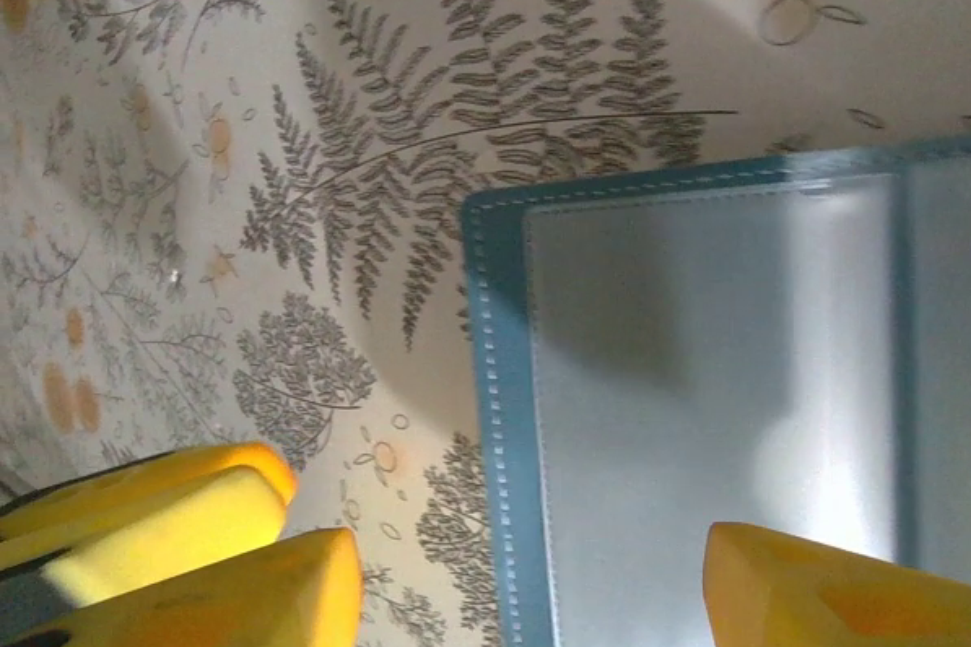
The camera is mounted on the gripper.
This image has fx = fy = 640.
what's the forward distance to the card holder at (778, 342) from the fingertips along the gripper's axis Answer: 19 millimeters.
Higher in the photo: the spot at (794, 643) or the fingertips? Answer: The fingertips.
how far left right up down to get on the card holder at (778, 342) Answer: Right 39 millimeters, up 26 millimeters.
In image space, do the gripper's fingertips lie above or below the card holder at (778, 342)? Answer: Below.
